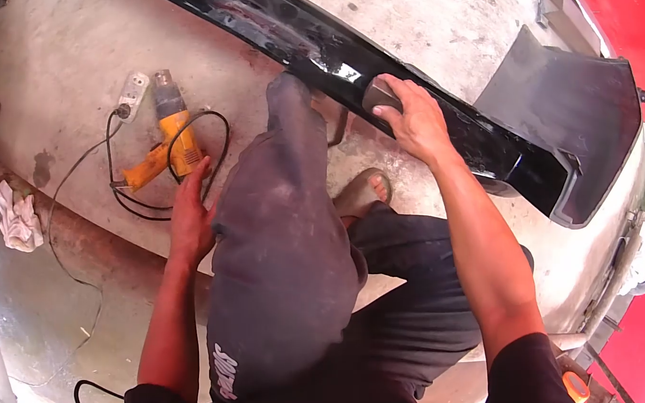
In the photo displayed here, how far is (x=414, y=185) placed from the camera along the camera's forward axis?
78.3 cm

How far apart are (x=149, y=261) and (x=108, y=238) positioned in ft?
0.32

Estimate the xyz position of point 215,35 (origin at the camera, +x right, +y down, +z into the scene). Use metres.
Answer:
(-0.240, -0.361, 0.536)

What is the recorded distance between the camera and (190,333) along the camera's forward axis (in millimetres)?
356

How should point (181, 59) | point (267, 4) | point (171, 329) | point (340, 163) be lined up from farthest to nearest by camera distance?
1. point (340, 163)
2. point (181, 59)
3. point (267, 4)
4. point (171, 329)

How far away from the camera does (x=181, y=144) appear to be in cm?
55.2

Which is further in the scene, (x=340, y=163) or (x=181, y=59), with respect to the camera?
(x=340, y=163)

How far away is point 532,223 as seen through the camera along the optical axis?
3.163 feet

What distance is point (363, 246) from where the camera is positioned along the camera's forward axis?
61.0 centimetres

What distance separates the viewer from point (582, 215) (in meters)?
0.45

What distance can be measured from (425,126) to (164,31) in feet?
1.96

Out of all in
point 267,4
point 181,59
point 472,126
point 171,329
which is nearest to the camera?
point 171,329

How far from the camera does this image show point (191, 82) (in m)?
0.57

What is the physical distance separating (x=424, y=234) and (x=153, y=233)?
2.219 ft

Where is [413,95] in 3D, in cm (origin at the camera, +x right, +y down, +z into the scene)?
(12.9, -14.9, 37.9)

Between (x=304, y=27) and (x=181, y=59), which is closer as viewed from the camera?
(x=304, y=27)

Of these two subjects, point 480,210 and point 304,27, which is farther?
point 304,27

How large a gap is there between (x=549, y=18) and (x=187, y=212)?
4.151ft

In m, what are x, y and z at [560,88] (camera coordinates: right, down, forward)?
(0.757, -0.346, 0.644)

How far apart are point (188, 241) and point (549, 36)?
1286 mm

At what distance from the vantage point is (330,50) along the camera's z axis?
1.345 ft

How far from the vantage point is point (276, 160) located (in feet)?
0.98

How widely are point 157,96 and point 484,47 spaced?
0.89 m
